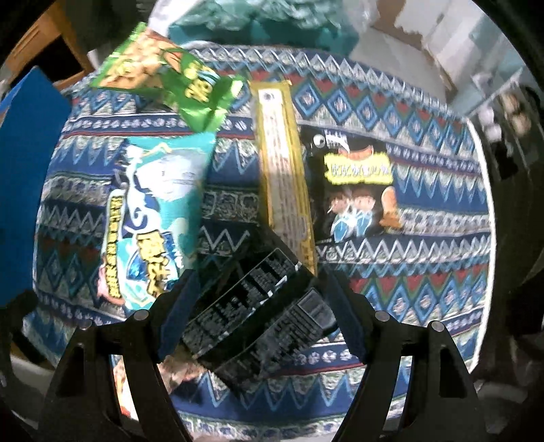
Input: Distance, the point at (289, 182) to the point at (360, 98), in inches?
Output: It comes to 6.0 in.
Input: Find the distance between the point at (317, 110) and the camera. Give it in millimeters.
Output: Its depth is about 191 mm.
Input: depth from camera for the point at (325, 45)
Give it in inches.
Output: 10.8 in, roughly.
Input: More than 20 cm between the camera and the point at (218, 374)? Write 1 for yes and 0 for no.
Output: 0
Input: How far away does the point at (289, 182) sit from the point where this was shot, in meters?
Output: That's 0.146 m.
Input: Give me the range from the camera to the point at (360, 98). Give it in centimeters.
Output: Estimated at 19.1 cm.
